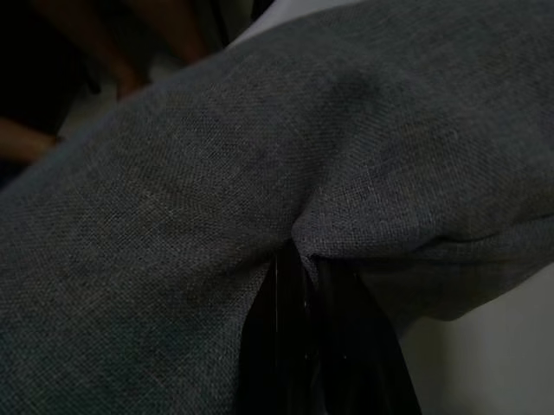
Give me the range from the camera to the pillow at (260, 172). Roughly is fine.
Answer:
9 centimeters
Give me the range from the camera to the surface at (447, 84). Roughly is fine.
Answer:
9 centimeters
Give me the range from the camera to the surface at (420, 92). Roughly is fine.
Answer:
8 centimeters
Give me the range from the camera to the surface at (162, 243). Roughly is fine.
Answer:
8 centimeters
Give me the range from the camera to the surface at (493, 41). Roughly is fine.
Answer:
9 centimeters
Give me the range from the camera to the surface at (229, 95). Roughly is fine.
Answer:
9 centimeters
